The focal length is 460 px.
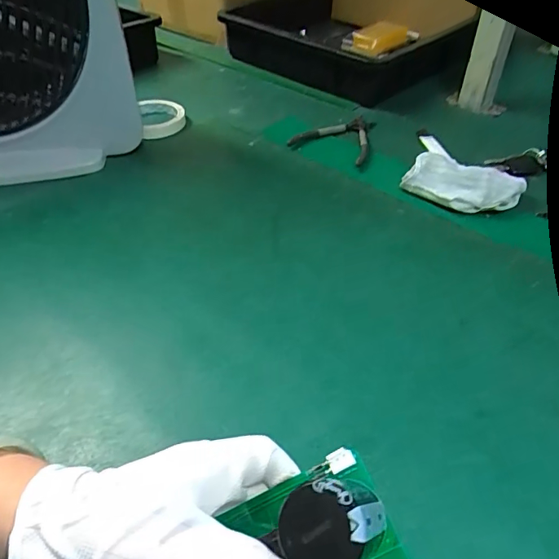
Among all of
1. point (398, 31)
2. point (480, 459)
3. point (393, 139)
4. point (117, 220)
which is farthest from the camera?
point (398, 31)

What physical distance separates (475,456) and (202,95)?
2.099 feet

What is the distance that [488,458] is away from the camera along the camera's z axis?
0.318 metres

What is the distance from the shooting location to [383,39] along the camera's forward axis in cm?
88.1

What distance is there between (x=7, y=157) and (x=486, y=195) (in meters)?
0.567

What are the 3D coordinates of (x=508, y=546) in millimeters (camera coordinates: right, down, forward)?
(137, 160, 277)

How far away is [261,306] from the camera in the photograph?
1.337 feet

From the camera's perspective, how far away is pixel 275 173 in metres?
0.572

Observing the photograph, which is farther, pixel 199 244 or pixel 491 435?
pixel 199 244

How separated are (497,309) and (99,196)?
446 millimetres

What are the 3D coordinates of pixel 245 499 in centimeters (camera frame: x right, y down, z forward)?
(-1.8, 11.6, 24.3)

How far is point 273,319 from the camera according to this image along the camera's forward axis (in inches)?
15.64

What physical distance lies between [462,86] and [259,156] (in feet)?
1.155

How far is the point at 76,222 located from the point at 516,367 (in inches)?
17.90

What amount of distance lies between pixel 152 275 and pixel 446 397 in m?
0.285

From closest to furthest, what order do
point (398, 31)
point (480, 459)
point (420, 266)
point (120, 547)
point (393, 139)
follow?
point (120, 547) < point (480, 459) < point (420, 266) < point (393, 139) < point (398, 31)

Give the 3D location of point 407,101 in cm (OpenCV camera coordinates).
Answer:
(23.4, -32.5, 84.5)

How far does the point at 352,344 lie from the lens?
1.242 feet

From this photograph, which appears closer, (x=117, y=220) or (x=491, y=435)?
(x=491, y=435)

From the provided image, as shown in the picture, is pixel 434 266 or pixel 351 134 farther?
pixel 351 134

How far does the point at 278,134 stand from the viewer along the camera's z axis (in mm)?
668

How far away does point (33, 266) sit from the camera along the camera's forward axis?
0.457m

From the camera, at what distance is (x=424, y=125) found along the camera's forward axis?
67.1 centimetres
